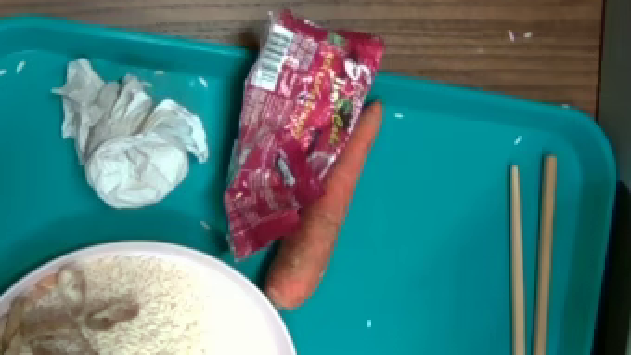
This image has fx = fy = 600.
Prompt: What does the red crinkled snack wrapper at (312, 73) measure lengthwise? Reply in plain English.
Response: The physical length of the red crinkled snack wrapper at (312, 73) comes to roughly 12.5 centimetres.

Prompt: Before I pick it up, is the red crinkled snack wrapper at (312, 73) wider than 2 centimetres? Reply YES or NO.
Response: YES.

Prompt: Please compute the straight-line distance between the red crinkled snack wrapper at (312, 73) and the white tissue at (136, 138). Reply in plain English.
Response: The segment joining the red crinkled snack wrapper at (312, 73) and the white tissue at (136, 138) has a length of 9.8 centimetres.

